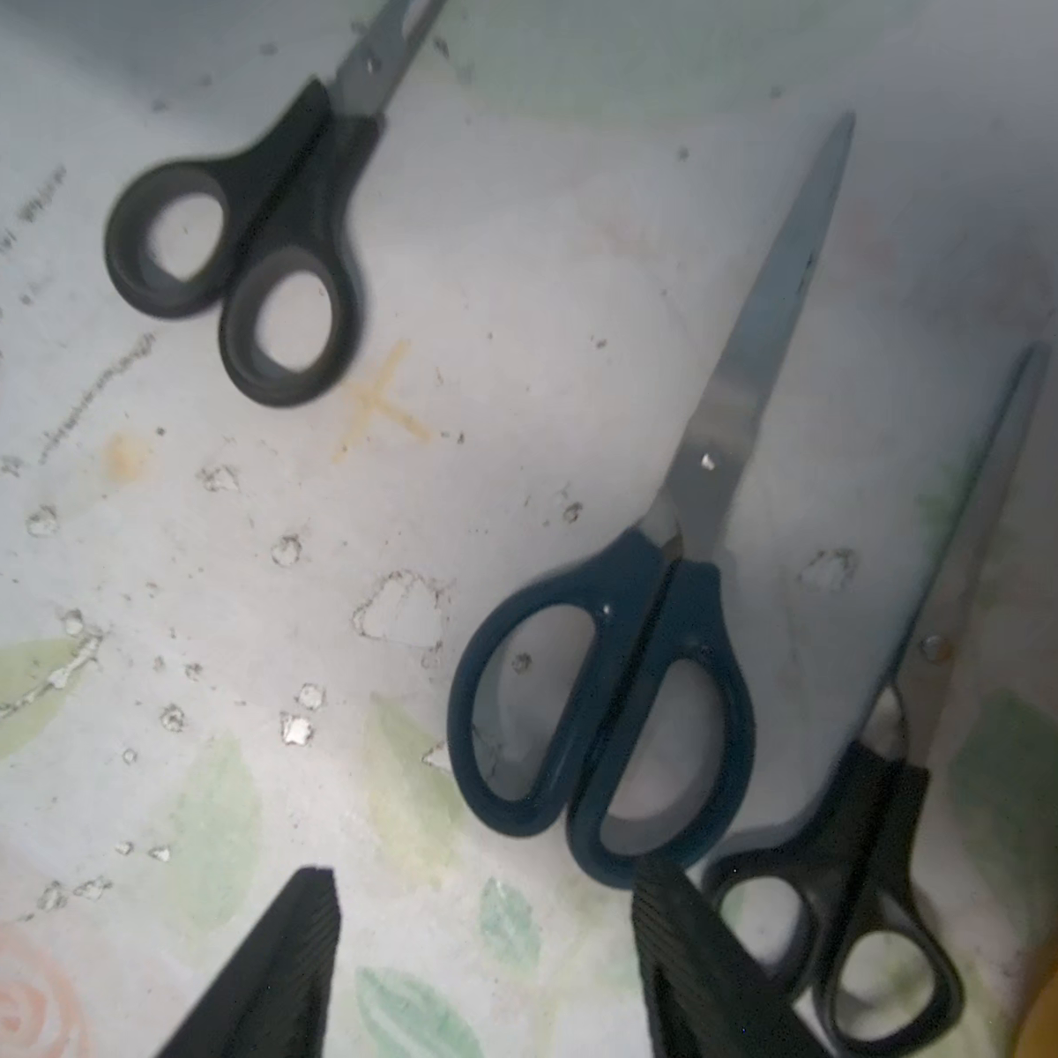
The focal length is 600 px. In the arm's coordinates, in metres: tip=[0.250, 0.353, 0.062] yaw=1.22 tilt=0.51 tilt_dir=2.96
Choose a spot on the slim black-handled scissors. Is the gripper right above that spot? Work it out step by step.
Slim black-handled scissors: pixel (281, 185)
Where the gripper would land: (488, 784)
Gap right in the image: about -0.050 m
Gap up in the image: about 0.131 m
Image right, in the arm's axes = (cos(yaw), sin(yaw)) = (cos(1.22), sin(1.22)) = (0.344, 0.939)
Image up, in the arm's axes = (-sin(yaw), cos(yaw)) = (-0.939, 0.344)
Move = gap right * image right + gap up * image up = -0.050 * (0.344, 0.939) + 0.131 * (-0.939, 0.344) = (-0.140, -0.002) m
Goal = tip + move = (0.250, 0.353) + (-0.140, -0.002) = (0.110, 0.351) m
Distance to move = sqrt((-0.140)^2 + (-0.002)^2) = 0.140 m
Lined up (within 0.02 m)? 0.140 >= 0.02, so no
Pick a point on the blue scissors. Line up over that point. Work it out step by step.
Blue scissors: pixel (646, 589)
Where the gripper would land: (488, 784)
Gap right in the image: about 0.036 m
Gap up in the image: about 0.043 m
Image right, in the arm's axes = (cos(yaw), sin(yaw)) = (cos(1.22), sin(1.22)) = (0.344, 0.939)
Image up, in the arm's axes = (-sin(yaw), cos(yaw)) = (-0.939, 0.344)
Move = gap right * image right + gap up * image up = 0.036 * (0.344, 0.939) + 0.043 * (-0.939, 0.344) = (-0.028, 0.049) m
Goal = tip + move = (0.250, 0.353) + (-0.028, 0.049) = (0.222, 0.402) m
Distance to move = sqrt((-0.028)^2 + 0.049^2) = 0.056 m
Lined up already (within 0.02 m)? 0.056 >= 0.02, so no
